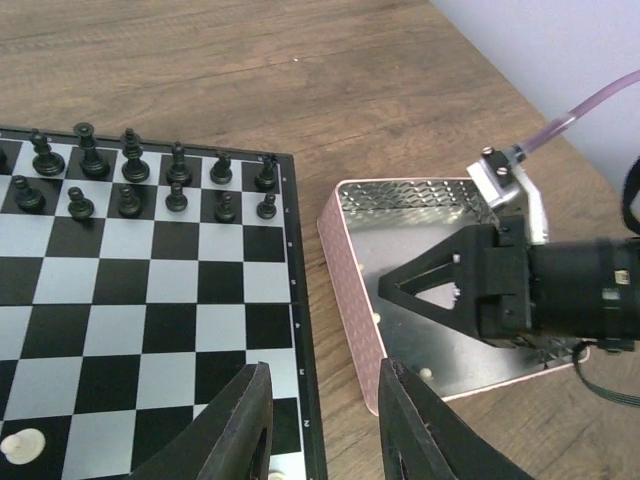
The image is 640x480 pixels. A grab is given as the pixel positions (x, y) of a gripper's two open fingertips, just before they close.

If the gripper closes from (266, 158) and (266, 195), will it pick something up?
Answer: Yes

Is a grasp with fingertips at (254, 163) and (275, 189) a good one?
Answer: Yes

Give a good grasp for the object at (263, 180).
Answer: [[262, 154], [269, 199]]

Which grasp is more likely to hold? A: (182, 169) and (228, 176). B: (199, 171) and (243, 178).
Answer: B

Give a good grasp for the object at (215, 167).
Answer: [[203, 169], [239, 178]]

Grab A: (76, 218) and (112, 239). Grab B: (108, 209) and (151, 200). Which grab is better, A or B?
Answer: B

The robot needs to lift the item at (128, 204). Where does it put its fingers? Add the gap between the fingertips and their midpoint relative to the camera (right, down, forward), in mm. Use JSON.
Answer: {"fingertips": [[101, 182], [155, 224]], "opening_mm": 52, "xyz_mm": [-139, -28, 277]}

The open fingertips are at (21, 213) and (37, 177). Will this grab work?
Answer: Yes

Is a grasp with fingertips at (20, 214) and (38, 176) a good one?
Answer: Yes

